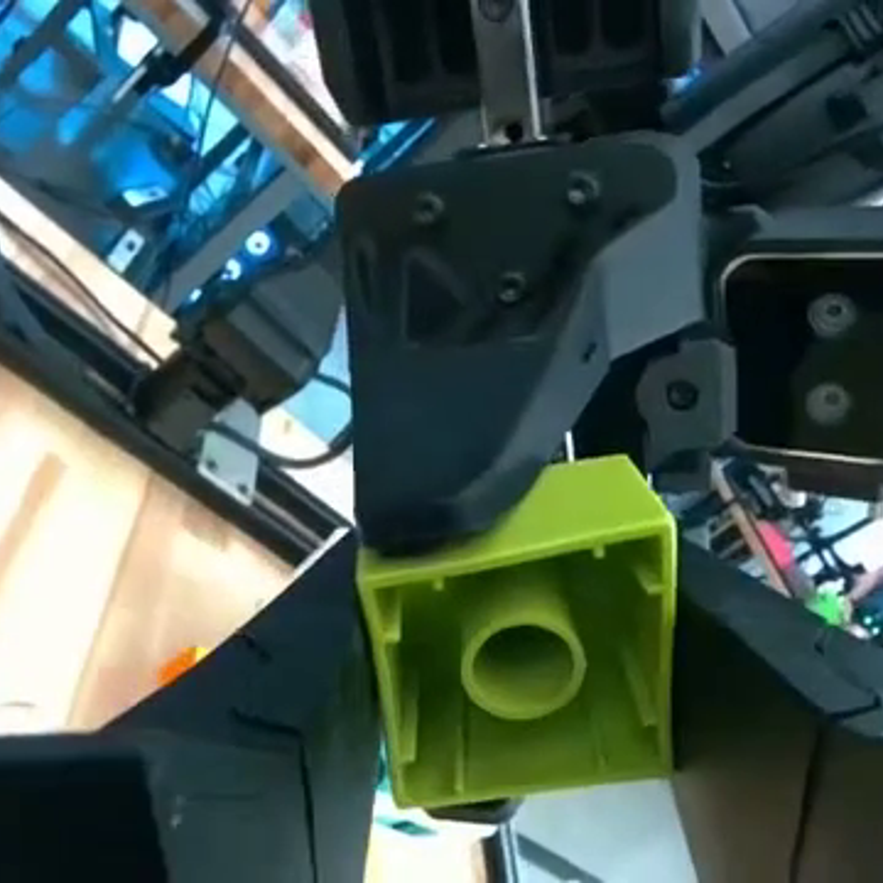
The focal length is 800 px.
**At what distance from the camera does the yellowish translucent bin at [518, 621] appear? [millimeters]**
I'd say 84 mm.

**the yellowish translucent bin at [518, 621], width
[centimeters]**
Somewhere near 3.2 cm.

